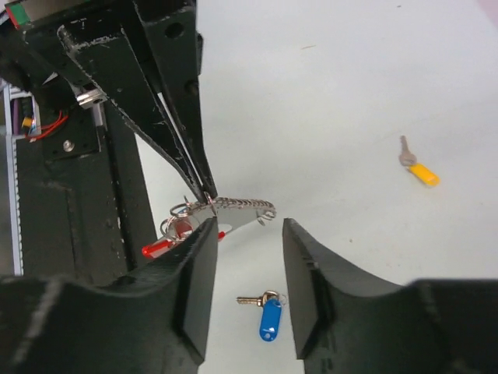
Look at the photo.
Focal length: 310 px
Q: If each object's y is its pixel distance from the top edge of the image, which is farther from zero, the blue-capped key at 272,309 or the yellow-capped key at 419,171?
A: the blue-capped key
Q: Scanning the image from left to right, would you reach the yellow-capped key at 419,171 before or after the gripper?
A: after
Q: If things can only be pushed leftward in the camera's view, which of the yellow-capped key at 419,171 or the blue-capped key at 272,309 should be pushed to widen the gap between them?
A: the blue-capped key
